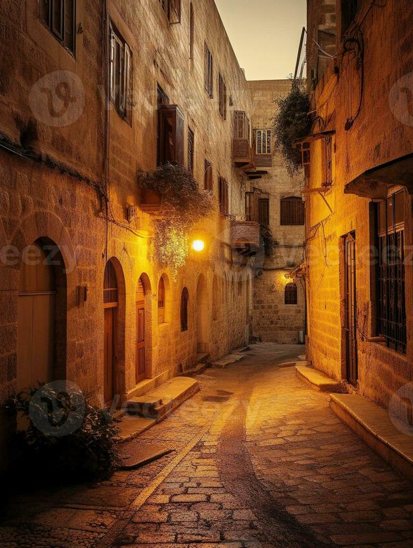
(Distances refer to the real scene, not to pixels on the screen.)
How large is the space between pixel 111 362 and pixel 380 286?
4.52 meters

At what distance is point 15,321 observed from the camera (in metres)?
5.22

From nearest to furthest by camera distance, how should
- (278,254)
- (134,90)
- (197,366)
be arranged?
(134,90), (197,366), (278,254)

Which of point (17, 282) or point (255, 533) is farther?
point (17, 282)

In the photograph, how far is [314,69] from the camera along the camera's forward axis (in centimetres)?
1282

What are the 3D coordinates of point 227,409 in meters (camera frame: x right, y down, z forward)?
(0.41, 2.64, 10.12)

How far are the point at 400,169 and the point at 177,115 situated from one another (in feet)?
25.2

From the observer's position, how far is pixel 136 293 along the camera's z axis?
9.76 m

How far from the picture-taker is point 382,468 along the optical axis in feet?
17.1

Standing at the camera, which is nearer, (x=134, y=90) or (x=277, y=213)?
(x=134, y=90)

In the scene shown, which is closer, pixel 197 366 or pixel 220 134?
pixel 197 366

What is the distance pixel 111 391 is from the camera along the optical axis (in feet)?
28.6

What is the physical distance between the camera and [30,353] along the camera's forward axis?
5878 millimetres

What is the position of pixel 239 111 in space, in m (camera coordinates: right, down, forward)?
(1.45, -7.22, 22.82)

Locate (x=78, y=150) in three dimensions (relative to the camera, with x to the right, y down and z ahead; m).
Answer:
(-1.73, -1.68, 6.95)

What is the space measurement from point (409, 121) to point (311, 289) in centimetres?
743

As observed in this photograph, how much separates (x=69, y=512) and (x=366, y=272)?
5153mm

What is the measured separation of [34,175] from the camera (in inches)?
222

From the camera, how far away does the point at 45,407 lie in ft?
17.5

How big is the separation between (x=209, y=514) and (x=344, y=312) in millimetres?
5654

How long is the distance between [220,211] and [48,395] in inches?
567

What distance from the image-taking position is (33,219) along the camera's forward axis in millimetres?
5630

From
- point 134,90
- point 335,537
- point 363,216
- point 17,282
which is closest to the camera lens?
point 335,537
